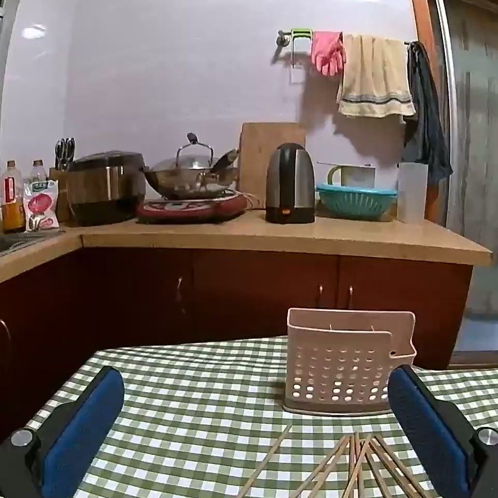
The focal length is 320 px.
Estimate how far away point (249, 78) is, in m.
1.142
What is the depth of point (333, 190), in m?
0.984
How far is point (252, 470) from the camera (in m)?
0.346
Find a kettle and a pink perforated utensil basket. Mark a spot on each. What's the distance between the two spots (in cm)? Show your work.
Kettle: pixel (290, 178), depth ≈ 85.4 cm
Pink perforated utensil basket: pixel (341, 356), depth ≈ 40.5 cm
Offset in the image plane ≈ 38.4 cm
Depth offset = 85.4 - 40.5 = 44.9 cm
Distance = sqrt(offset in the image plane^2 + depth offset^2) = sqrt(38.4^2 + 44.9^2) = 59.1 cm
